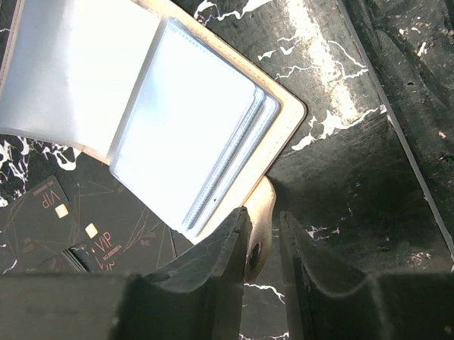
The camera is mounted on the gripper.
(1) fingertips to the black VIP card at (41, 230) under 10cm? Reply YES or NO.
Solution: NO
